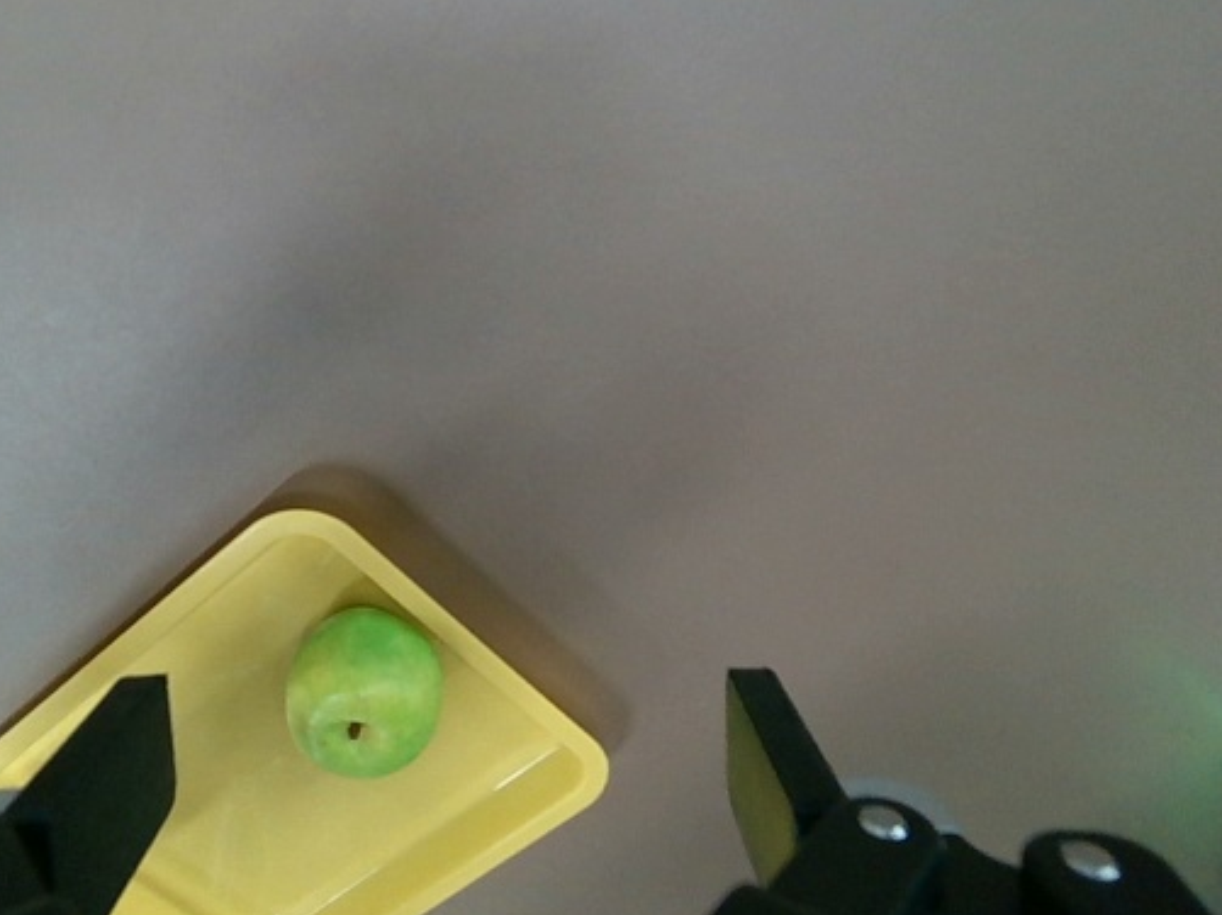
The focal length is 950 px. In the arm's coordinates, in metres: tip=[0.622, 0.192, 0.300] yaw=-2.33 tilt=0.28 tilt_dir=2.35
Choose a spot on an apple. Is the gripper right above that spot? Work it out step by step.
Apple: at (363, 694)
Where the gripper would land: (487, 226)
Offset right in the image ≈ -0.062 m
Offset up in the image ≈ -0.215 m
Image right, in the arm's axes = (cos(yaw), sin(yaw)) = (cos(-2.33), sin(-2.33)) = (-0.688, -0.725)
Image up, in the arm's axes = (-sin(yaw), cos(yaw)) = (0.725, -0.688)
Move = offset right × image right + offset up × image up = -0.062 × (-0.688, -0.725) + (-0.215) × (0.725, -0.688) = (-0.113, 0.193) m
Target = tip + move = (0.622, 0.192) + (-0.113, 0.193) = (0.509, 0.385) m
Distance to move = √((-0.113)² + 0.193²) = 0.224 m
Lined up (within 0.02 m)? 0.224 ≥ 0.02, so no
